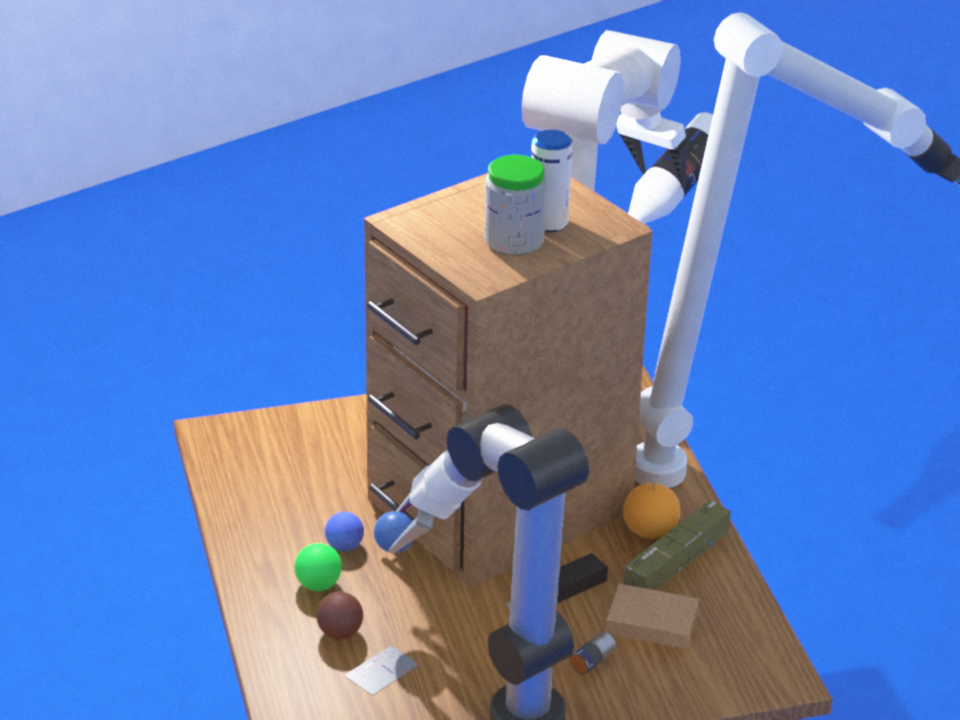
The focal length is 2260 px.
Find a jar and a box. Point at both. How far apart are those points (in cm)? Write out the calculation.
Jar: pixel (515, 205), depth ≈ 296.6 cm
Box: pixel (652, 616), depth ≈ 311.5 cm
Gap across the image ≈ 58.7 cm
Depth gap = 311.5 − 296.6 = 14.9 cm
Straight-line distance = √(gap across the image² + depth gap²) = √(58.7² + 14.9²) = 60.6 cm
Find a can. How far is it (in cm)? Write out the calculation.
Location: (555, 175)
Edges: (552, 129), (552, 231)
Apparent span = 231 − 129 = 102 px
Actual span ≈ 14.0 cm
Distance = focal length × actual span ÷ apparent span = 2260 × 14.0 ÷ 102 = 310.2 cm
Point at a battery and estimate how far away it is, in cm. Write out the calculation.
Location: (592, 653)
Edges: (573, 668), (612, 637)
Apparent span = √((612 − 573)² + (668 − 637)²) = 50 px
Actual span ≈ 6.9 cm
Distance = focal length × actual span ÷ apparent span = 2260 × 6.9 ÷ 50 = 311.9 cm
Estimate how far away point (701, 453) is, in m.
4.58
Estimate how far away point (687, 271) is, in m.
3.22
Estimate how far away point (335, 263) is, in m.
5.15
